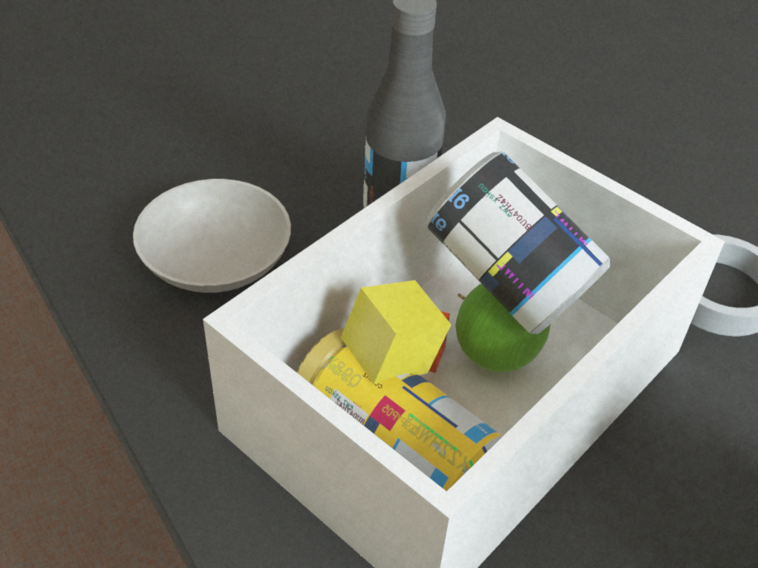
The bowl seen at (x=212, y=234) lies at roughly 32.0 inches from the camera.
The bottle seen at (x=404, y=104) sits 27.2 inches from the camera.
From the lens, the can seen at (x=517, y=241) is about 24.4 inches away.
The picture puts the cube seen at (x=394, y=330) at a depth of 23.7 inches.
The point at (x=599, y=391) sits 24.2 inches from the camera.
